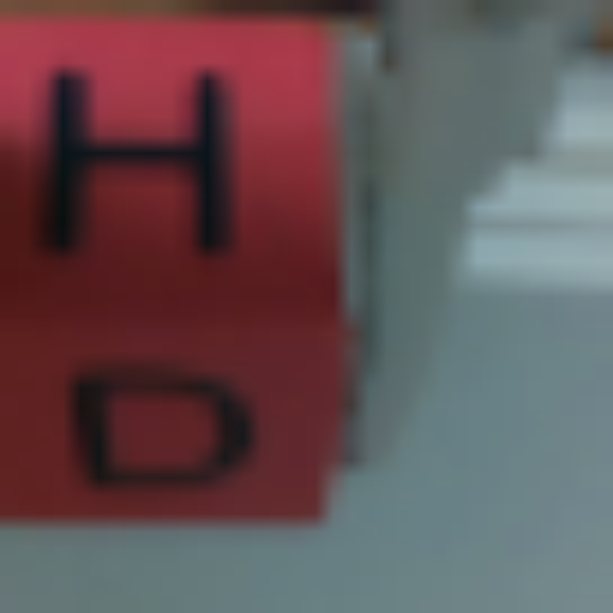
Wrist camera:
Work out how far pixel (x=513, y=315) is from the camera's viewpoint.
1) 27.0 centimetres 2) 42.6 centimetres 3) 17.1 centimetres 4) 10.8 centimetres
1

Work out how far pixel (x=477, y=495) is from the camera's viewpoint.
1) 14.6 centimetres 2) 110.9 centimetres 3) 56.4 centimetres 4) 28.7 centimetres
4

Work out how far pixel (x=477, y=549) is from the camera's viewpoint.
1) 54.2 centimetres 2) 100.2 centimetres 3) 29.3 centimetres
3

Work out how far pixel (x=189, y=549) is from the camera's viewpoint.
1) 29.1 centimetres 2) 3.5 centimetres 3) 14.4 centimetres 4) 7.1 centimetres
1

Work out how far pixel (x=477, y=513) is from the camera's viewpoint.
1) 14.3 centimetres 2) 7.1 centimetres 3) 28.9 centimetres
3

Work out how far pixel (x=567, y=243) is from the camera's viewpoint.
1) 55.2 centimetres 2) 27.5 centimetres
2

